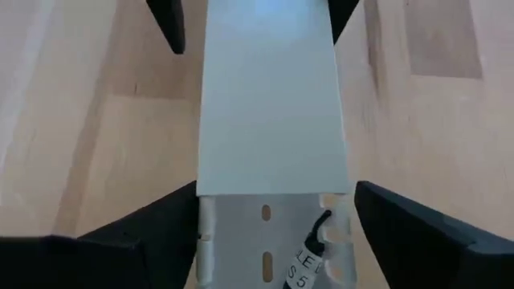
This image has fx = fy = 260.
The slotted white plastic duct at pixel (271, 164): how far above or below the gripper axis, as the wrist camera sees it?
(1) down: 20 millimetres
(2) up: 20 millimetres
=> (2) up: 20 millimetres
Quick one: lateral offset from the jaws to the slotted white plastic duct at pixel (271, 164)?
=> left: 6 millimetres
